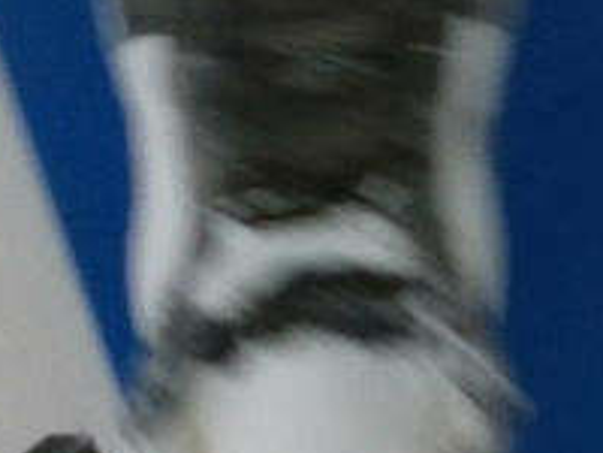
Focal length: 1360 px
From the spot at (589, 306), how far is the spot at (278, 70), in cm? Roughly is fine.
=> ~8 cm
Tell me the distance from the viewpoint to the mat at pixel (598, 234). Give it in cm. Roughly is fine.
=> Roughly 22 cm.
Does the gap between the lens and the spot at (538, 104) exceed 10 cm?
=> Yes.
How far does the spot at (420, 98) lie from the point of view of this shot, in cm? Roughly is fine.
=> 18 cm or so.
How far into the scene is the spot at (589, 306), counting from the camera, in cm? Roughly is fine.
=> That's 23 cm.
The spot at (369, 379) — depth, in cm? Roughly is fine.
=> 17 cm or so.
